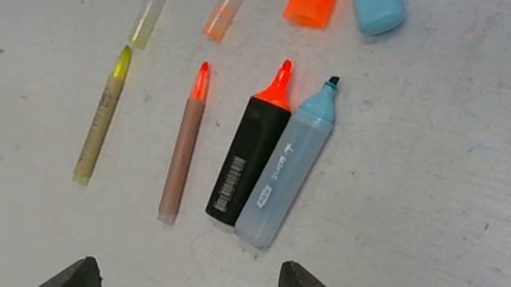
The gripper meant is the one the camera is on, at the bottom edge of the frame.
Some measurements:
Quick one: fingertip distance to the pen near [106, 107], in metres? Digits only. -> 0.272
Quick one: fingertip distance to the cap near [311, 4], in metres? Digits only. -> 0.218
